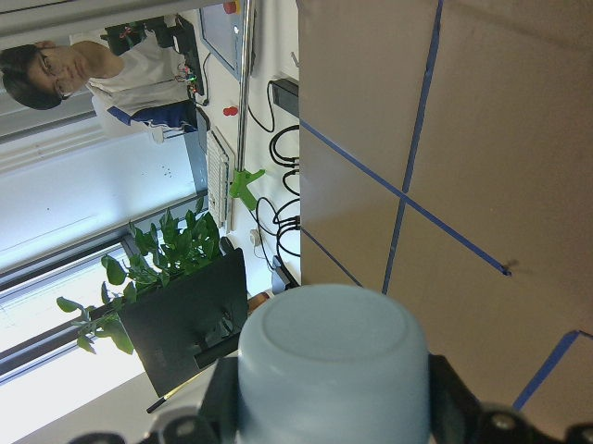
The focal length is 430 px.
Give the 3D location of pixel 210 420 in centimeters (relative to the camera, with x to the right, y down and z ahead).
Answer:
(-2.3, 5.2, 11.3)

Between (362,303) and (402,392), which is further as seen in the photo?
(362,303)

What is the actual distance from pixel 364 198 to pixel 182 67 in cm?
90.0

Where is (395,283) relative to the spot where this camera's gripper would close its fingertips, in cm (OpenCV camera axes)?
(13.7, 3.7, 50.4)

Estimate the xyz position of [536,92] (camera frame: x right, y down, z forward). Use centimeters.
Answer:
(20.1, -11.0, 36.4)

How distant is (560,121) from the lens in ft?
1.171

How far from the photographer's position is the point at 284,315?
0.439 ft

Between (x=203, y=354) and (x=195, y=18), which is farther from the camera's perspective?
(x=203, y=354)

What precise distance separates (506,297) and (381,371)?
433 mm

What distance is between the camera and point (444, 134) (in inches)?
18.33

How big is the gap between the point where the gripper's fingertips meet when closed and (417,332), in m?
0.047

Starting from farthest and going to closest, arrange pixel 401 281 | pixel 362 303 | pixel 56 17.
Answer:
pixel 401 281
pixel 56 17
pixel 362 303

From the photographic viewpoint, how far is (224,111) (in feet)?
3.507

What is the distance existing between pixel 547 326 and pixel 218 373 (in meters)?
0.430

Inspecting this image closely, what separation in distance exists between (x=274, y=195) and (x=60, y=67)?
2.524 ft

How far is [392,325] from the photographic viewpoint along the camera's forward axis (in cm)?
12.9

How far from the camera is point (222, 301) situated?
1.115 metres

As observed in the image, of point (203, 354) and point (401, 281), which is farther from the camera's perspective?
point (203, 354)

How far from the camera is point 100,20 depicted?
1.414 ft

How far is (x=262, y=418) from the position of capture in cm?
11.8

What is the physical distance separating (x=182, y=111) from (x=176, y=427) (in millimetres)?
1591

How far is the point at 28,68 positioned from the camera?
121.8 centimetres

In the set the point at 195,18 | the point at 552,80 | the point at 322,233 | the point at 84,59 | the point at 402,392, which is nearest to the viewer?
the point at 402,392

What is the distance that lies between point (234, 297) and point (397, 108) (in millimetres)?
764

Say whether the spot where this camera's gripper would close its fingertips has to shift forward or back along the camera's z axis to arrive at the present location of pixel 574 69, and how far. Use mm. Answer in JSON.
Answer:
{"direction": "forward", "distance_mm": 172}

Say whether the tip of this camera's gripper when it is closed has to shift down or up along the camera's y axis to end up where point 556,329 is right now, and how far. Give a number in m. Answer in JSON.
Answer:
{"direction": "down", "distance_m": 0.054}

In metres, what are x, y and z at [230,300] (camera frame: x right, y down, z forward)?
(-0.179, 0.206, 1.132)
